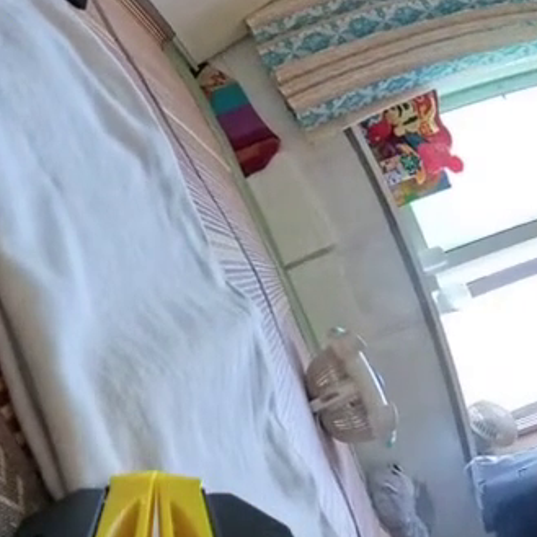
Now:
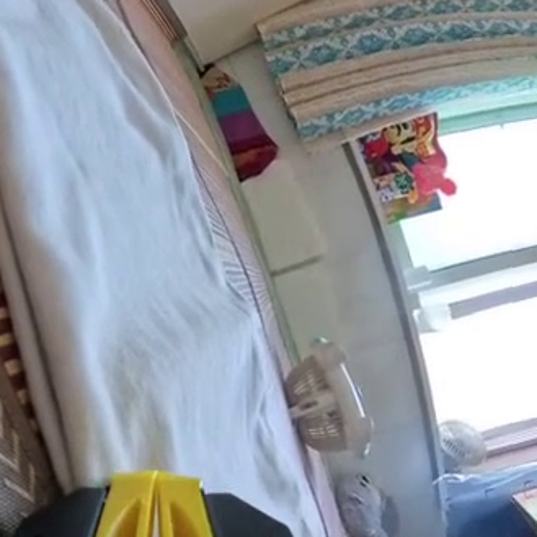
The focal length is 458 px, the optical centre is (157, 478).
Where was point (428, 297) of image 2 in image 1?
[446, 278]
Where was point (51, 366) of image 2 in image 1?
[33, 381]
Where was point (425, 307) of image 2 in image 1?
[443, 288]
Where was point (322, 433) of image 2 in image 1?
[347, 424]
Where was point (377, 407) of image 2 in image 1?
[403, 393]
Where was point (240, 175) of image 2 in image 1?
[245, 171]
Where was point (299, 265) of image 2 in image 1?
[312, 256]
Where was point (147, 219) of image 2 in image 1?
[132, 226]
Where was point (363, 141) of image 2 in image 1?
[365, 125]
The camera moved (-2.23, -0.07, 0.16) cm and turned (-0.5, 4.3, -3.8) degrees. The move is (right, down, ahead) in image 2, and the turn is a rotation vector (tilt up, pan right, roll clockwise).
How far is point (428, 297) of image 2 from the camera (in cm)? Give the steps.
Match in image 1: (446, 278)
Lens distortion: too large to triangulate
Depth ≈ 205.0 cm
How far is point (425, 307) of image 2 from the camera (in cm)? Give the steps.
Match in image 1: (443, 288)
Lens distortion: too large to triangulate
Depth ≈ 202.8 cm
